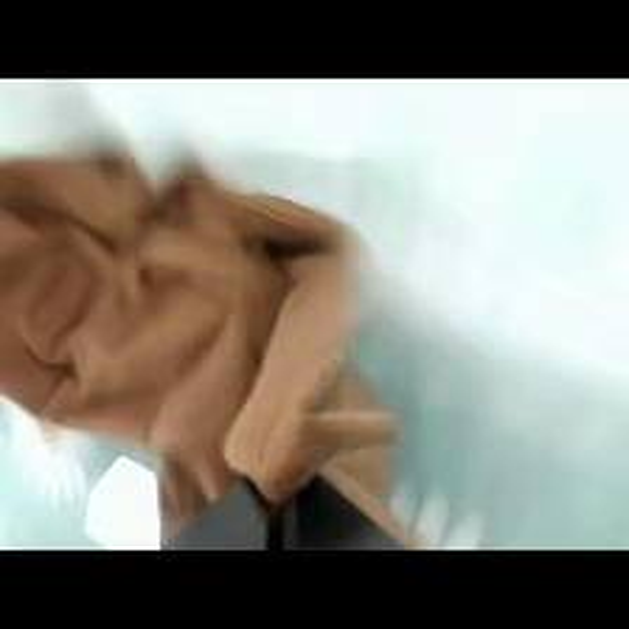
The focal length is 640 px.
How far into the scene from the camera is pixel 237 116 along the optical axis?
37.1 cm

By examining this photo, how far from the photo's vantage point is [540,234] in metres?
0.272

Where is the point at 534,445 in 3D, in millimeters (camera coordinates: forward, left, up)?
(295, -120, -44)

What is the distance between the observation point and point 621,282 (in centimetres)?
26.1

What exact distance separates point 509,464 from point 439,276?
95 mm

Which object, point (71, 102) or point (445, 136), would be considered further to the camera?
point (71, 102)

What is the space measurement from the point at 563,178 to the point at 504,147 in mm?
29

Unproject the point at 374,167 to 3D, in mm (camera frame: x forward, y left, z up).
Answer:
(321, -51, 91)

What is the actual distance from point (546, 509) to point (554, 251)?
11.8 centimetres

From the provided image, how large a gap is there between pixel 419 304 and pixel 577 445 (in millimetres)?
94

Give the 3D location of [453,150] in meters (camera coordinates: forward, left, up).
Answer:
(0.295, -0.083, 0.091)

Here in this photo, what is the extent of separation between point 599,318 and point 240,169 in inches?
8.17

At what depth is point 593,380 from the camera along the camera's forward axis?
0.910ft

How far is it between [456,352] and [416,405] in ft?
0.113

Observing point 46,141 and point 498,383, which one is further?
point 46,141

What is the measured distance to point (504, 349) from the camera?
0.293m

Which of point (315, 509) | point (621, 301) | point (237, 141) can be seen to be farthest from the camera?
point (237, 141)

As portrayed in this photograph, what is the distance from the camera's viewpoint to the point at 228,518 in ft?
0.477

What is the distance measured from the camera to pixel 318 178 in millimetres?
341

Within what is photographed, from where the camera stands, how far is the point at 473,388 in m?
0.304

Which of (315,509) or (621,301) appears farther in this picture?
(621,301)

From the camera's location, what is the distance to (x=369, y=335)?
1.092 ft

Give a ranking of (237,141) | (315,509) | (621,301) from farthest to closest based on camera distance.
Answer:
(237,141) → (621,301) → (315,509)
